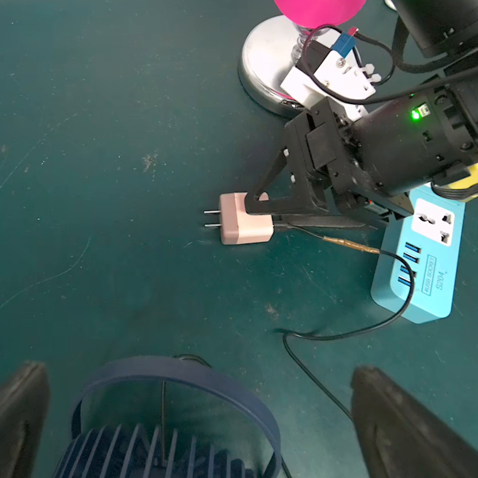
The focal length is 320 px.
Operator: How far in front of the end effector tip, along its axis, is the light-blue power strip seen at (x=424, y=238) in millimetres?
Robot: Approx. 172 mm.
Operator: State whether the light-blue power strip seen at (x=424, y=238) appears left or right of the gripper.
Robot: Right.
